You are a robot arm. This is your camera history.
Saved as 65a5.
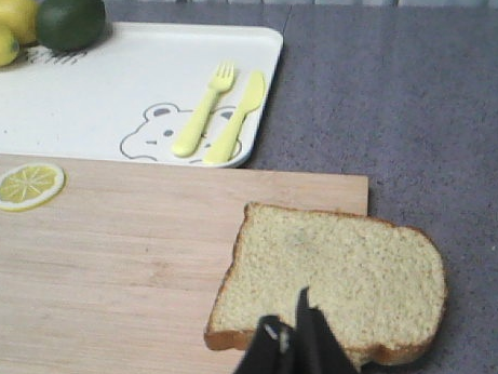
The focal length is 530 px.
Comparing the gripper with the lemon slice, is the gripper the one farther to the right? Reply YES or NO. YES.
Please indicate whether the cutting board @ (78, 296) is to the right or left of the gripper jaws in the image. left
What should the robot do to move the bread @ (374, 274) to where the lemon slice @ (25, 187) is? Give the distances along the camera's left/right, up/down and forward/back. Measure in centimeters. 27.0 to the left, 5.9 up and 9.5 forward
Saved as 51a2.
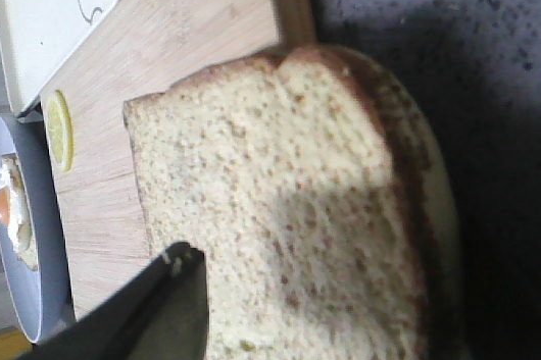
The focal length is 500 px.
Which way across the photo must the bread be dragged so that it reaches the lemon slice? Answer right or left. left
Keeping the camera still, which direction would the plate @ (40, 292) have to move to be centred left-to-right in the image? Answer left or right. right
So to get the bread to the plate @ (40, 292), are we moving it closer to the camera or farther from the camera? farther
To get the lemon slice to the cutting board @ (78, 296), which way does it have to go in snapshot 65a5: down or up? down
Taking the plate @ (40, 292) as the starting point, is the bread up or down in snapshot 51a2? up
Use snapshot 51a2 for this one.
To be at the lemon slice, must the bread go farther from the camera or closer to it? farther
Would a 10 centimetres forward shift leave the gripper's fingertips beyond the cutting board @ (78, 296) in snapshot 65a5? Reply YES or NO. NO.
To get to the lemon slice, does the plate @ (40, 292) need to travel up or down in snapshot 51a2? up
